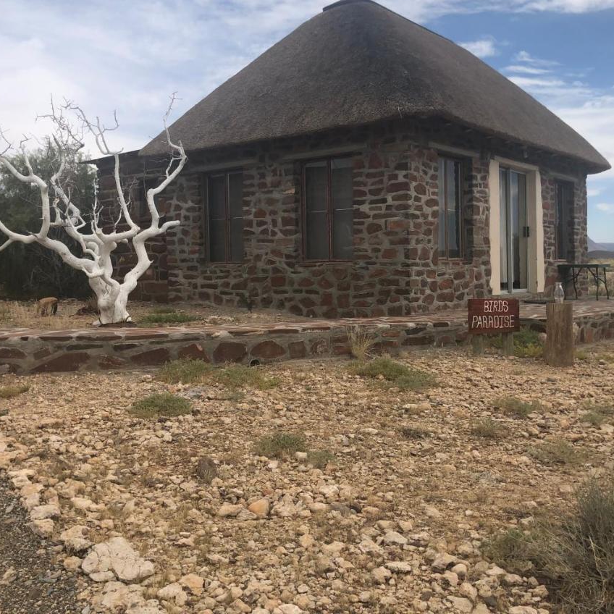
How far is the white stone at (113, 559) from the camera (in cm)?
276.6
